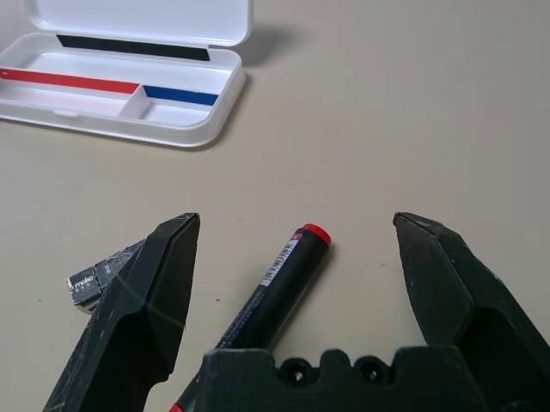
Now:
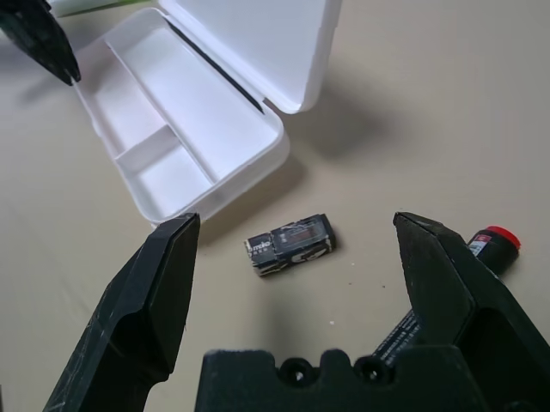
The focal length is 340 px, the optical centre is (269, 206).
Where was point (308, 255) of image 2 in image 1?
hidden
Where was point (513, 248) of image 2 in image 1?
[322, 242]
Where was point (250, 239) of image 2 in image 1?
[71, 277]
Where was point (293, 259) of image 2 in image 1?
hidden
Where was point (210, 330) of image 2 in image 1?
[25, 388]
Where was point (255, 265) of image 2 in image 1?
[76, 304]
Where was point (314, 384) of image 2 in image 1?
on the gripper
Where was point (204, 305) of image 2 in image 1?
[21, 361]
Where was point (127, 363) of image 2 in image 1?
on the gripper
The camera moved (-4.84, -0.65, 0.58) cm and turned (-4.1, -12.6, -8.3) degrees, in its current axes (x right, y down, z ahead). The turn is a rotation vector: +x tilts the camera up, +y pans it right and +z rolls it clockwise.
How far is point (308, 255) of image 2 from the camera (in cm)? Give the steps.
In image 1: hidden, so can't triangulate
Estimated depth ≈ 16.4 cm
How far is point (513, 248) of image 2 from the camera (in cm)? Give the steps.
In image 1: (322, 242)
Lens distortion: small
With the camera's turn undone = (322, 242) rotated by (4.1, 12.6, 8.3) degrees = (397, 232)
Disparity in x = 397 - 513 = -116 px
Pixels from centre = 397 - 269 = 128 px
Depth = (focal length · move right - pixels from centre · move ahead) / disparity = (340 · (-4.84) - 128 · 0.58) / (-116) = (-1645.6 - 74.24) / (-116) = -1719.84 / (-116) = 14.8 cm
